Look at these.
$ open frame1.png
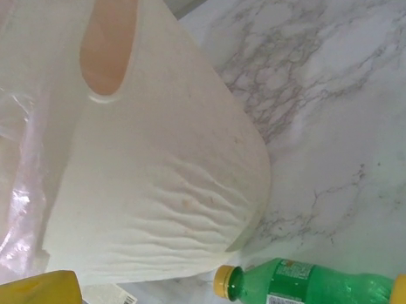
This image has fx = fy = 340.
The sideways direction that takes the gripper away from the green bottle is left.
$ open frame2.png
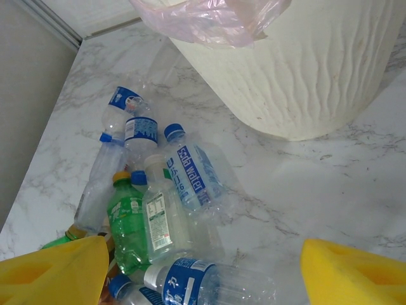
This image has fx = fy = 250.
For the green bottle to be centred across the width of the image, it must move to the right.
